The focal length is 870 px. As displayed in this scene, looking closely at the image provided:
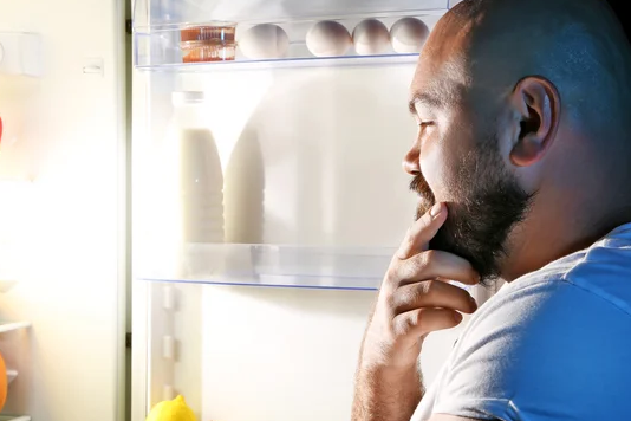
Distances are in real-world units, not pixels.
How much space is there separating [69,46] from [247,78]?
1.21 feet

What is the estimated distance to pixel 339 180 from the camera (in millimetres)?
1505

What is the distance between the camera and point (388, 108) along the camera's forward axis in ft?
4.84

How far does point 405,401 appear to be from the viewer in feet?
3.43

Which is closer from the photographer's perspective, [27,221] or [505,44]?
[505,44]

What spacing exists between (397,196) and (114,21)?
0.62 meters

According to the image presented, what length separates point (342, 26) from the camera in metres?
1.43

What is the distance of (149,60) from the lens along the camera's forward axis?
1.51m

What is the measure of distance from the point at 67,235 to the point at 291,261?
0.45 metres

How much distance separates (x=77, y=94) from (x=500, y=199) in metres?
1.10

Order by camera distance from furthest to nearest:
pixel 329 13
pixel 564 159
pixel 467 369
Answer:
pixel 329 13
pixel 564 159
pixel 467 369

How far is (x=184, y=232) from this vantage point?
60.0 inches

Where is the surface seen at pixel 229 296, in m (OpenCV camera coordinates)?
(-0.15, 0.15, 1.57)

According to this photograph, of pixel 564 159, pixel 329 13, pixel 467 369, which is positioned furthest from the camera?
pixel 329 13

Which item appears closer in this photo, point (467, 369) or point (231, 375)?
point (467, 369)

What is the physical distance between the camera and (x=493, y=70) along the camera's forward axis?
727 mm

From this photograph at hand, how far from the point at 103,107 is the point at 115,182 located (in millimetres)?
142

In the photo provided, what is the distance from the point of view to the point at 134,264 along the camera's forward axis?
1561 millimetres

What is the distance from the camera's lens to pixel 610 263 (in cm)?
58

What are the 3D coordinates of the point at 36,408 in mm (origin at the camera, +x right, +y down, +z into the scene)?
(-541, 383, 1696)

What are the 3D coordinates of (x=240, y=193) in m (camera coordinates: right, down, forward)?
(-0.13, -0.03, 1.53)

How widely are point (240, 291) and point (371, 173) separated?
319 mm

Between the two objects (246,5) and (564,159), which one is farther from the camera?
(246,5)
